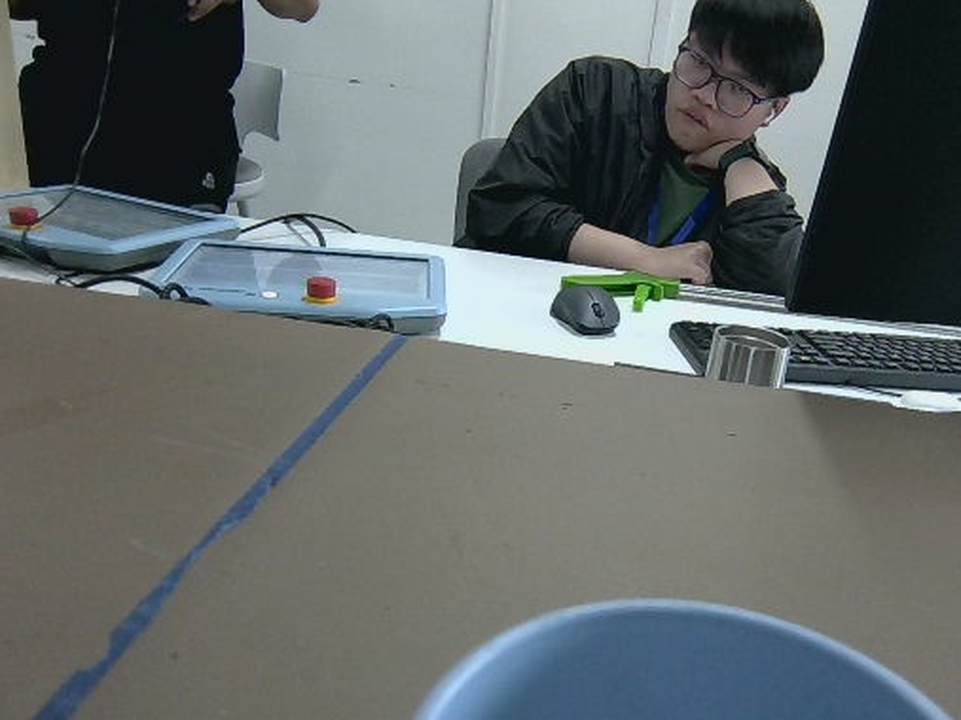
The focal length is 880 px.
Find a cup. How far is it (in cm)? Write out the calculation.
Pixel: (745, 355)
Edge pixels: (710, 349), (787, 361)
Size in the image = √((787 − 710)² + (361 − 349)²) = 78 px
True size ≈ 5.6 cm
Depth = focal length × true size / size in the image = 880 × 5.6 / 78 = 63.2 cm
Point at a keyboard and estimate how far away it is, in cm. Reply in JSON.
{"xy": [825, 357], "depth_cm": 96.0}
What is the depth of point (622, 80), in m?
1.365
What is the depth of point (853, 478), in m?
0.495
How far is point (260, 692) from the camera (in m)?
0.288
